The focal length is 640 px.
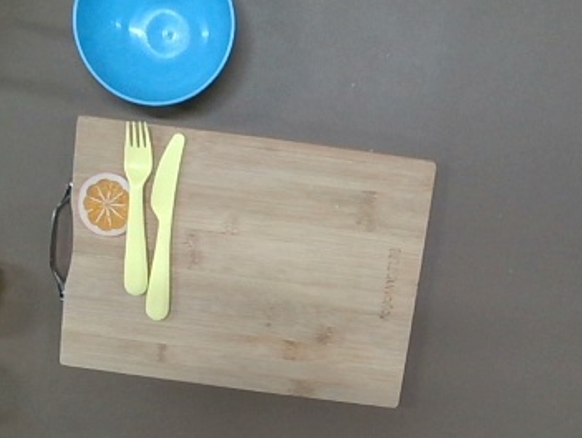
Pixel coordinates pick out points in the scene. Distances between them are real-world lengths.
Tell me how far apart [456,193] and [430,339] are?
142 millimetres

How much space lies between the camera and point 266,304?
23.72 inches

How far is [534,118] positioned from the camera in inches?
23.23

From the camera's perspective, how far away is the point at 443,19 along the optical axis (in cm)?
58.3

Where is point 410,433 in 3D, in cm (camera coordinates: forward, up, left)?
(62.0, -21.2, -11.8)

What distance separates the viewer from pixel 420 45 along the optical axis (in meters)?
0.586

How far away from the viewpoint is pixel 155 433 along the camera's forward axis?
24.61 inches

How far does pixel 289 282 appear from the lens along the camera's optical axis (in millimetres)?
600

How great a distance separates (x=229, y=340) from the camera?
60.6cm

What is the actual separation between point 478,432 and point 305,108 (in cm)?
35.5

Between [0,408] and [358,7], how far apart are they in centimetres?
51.3

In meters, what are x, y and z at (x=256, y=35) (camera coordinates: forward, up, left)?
(0.588, 0.165, 0.031)

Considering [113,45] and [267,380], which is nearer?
[113,45]

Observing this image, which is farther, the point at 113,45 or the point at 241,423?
the point at 241,423

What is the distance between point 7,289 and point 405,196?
0.386 meters

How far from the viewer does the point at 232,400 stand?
24.43 inches

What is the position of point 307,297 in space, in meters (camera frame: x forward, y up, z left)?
(0.601, -0.074, -0.016)

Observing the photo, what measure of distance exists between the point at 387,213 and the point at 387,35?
0.160 m

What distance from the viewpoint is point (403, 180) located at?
588 millimetres

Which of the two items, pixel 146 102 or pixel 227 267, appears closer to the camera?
pixel 146 102

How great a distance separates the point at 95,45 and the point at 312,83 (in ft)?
0.628
